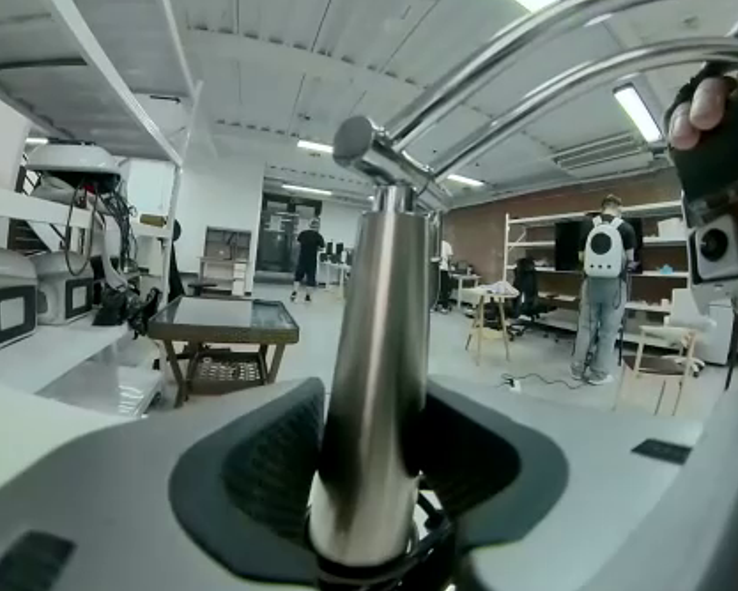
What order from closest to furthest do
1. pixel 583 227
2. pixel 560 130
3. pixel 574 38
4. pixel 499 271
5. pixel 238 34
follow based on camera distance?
pixel 574 38 < pixel 238 34 < pixel 560 130 < pixel 583 227 < pixel 499 271

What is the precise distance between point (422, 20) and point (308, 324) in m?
3.33

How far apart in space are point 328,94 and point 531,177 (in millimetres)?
4102

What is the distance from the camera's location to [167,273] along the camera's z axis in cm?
131.2

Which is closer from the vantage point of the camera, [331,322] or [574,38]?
[574,38]

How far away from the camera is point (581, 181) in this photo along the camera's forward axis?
146.13 inches

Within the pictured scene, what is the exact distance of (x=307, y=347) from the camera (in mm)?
2579

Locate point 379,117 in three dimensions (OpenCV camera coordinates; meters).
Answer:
(0.159, -2.303, 2.983)

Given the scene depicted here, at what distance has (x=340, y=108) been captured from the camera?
9.238 ft

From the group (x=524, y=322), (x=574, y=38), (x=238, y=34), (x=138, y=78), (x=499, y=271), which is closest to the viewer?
(x=138, y=78)

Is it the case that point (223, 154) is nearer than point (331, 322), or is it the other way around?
point (331, 322)

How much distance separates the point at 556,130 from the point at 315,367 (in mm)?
4079

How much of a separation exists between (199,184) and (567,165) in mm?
6293

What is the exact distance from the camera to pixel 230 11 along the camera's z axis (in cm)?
121.5

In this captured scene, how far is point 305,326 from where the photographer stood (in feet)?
10.45

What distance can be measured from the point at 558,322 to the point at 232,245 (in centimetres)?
556.5

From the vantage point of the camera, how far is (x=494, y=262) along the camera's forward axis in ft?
16.82

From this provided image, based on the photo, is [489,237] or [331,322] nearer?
[331,322]

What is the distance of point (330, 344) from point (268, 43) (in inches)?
117.55

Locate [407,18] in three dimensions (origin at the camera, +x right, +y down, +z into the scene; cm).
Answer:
(33.5, -209.4, 137.0)

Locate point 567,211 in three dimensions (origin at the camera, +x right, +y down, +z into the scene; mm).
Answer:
(3520, -1339, 3954)

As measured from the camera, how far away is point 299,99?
2624 mm

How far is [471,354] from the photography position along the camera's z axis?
9.298ft
